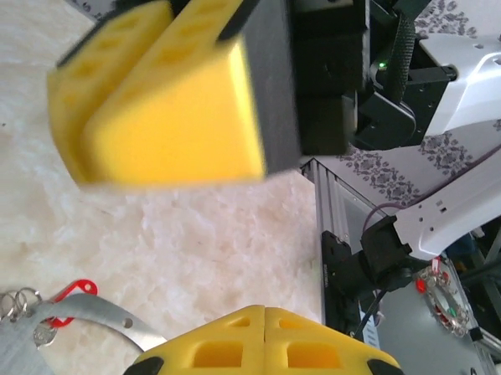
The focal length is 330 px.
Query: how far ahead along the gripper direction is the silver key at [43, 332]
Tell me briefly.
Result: Looks like 4.4 in.
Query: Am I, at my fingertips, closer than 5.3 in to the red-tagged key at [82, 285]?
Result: No
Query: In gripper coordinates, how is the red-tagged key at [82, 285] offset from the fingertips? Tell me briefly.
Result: It's 6.3 in left, 4.7 in down and 6.2 in forward.
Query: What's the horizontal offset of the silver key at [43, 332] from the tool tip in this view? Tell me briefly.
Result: I'd say 6.7 in left.
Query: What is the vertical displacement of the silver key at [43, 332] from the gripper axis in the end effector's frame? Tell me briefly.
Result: Offset is 5.1 in down.
